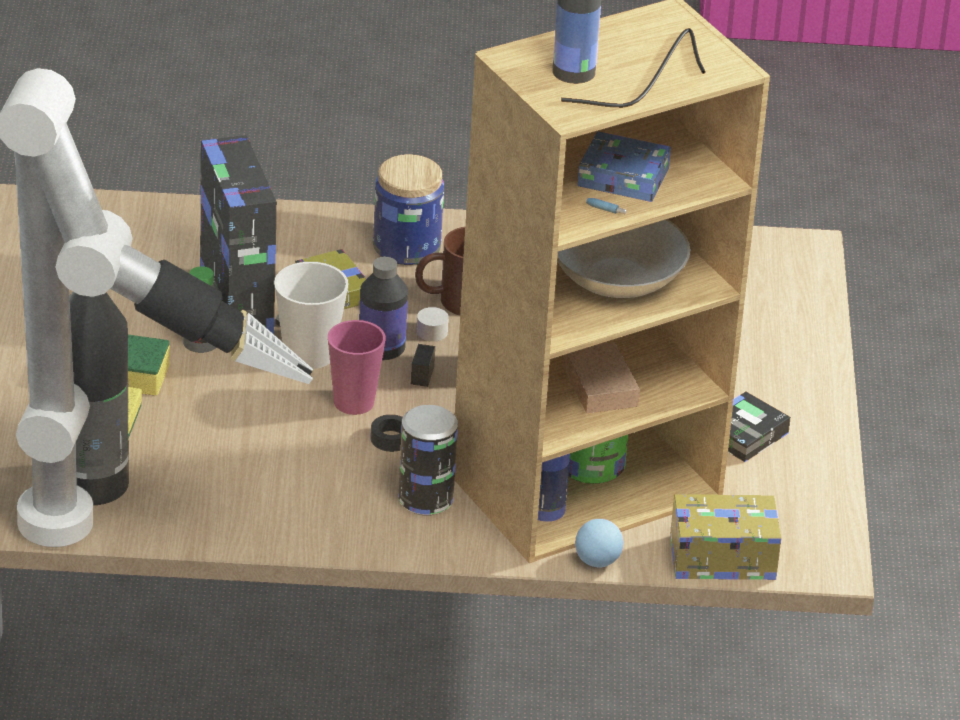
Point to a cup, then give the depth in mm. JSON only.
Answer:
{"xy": [310, 308], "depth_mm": 4648}

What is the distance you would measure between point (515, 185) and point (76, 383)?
58.0 cm

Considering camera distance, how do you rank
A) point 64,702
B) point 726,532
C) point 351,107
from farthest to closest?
point 351,107 > point 64,702 > point 726,532

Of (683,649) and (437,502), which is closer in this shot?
(437,502)

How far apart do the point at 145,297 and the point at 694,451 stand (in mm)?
770

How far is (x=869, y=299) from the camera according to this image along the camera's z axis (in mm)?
6276

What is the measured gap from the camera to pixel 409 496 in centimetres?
448.4

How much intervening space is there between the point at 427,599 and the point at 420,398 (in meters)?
0.97

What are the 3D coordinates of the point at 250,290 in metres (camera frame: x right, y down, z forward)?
(-0.286, -0.087, 4.702)

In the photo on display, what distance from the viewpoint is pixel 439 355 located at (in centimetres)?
475.6

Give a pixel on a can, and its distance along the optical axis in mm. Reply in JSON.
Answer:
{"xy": [427, 459], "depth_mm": 4442}

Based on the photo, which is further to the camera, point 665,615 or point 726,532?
point 665,615

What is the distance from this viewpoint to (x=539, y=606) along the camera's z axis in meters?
5.60

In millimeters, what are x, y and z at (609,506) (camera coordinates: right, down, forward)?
(155, 175, 4517)

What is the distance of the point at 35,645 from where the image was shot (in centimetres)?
547.6

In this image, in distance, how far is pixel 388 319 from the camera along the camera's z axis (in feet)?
15.44

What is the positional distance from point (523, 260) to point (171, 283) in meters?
0.40

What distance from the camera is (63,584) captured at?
558.9 cm

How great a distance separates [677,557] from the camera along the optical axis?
4408 mm
